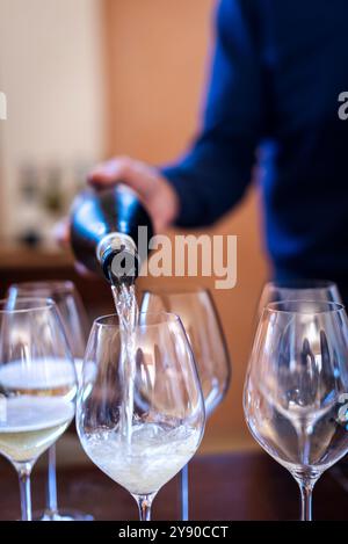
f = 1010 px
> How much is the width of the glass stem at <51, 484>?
~0.3 inches
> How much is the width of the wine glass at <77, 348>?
~3.8 inches
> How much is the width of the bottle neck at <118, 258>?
~1.2 inches
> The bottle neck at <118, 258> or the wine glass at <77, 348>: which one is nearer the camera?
the bottle neck
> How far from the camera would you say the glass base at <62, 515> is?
~35.4 inches
